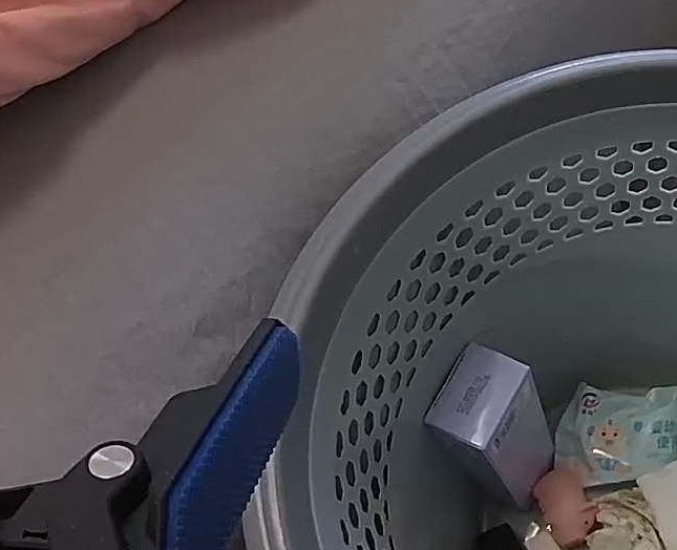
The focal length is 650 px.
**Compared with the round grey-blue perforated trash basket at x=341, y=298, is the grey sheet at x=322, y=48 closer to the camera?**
no

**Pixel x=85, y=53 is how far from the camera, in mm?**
231 mm

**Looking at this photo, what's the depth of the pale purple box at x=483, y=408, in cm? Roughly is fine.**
27 cm

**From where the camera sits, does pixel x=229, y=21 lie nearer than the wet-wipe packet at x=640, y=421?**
yes

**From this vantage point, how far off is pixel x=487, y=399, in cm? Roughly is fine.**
27 cm

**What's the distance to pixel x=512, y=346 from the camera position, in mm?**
302 mm

